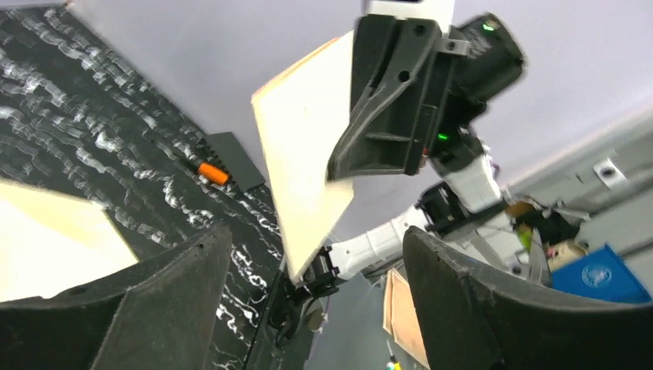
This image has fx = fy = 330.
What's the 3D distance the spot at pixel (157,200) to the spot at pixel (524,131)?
78.0 cm

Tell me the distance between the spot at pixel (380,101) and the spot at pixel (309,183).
7.3 cm

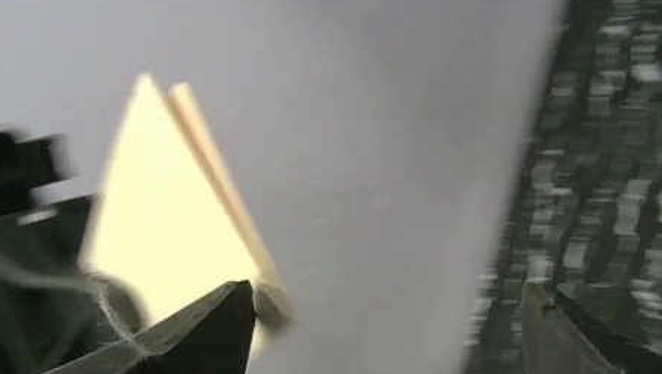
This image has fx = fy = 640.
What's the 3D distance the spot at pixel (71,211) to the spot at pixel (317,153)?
44.6 cm

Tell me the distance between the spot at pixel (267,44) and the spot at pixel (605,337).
63.3 cm

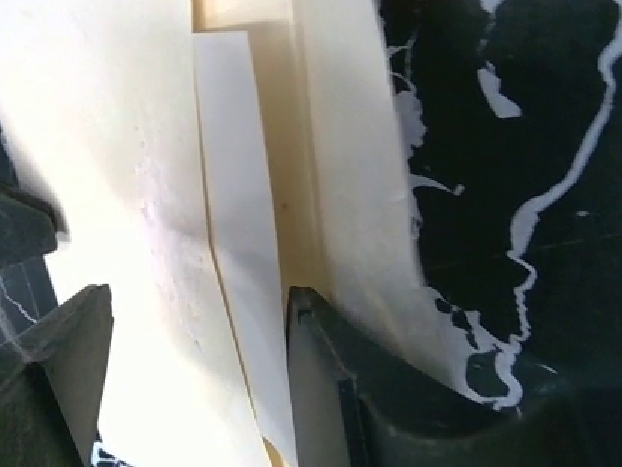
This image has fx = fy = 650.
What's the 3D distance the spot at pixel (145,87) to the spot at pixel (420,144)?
7.0 cm

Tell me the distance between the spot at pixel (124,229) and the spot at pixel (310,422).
10.0 cm

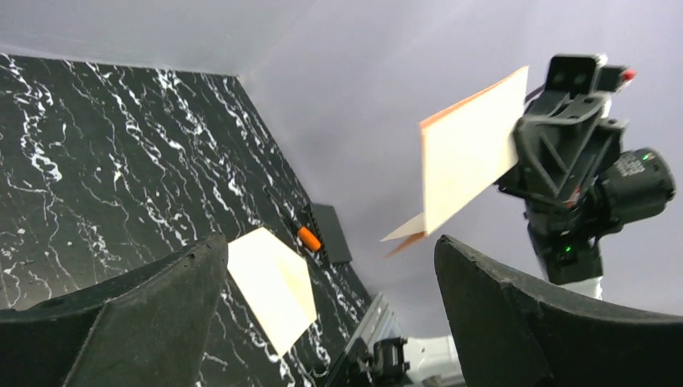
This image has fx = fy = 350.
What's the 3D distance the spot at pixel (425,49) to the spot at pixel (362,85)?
16.4 cm

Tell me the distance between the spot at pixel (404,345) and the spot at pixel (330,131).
53.3 cm

